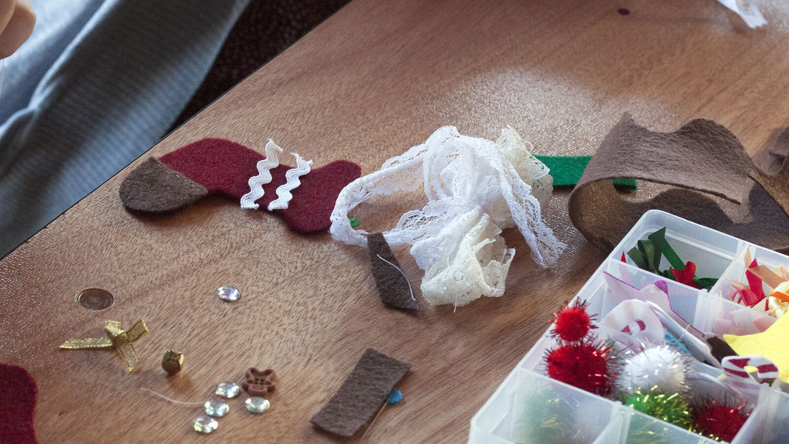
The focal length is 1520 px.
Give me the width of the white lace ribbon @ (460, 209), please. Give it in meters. Just about 0.107 m.
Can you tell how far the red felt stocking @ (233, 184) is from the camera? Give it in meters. Depth: 0.814 m.
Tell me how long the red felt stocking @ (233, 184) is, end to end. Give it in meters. My estimate is 0.121 m.
